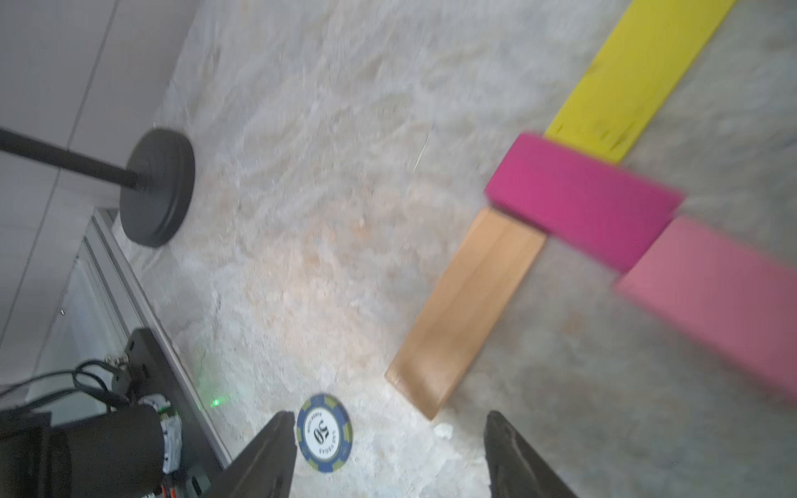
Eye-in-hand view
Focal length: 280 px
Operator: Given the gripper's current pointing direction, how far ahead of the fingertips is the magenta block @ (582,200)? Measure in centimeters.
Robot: 4.5cm
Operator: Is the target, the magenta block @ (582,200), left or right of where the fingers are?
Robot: right
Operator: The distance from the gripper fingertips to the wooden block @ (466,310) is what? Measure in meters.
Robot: 0.056m
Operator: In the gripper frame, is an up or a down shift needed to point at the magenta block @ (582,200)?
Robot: up
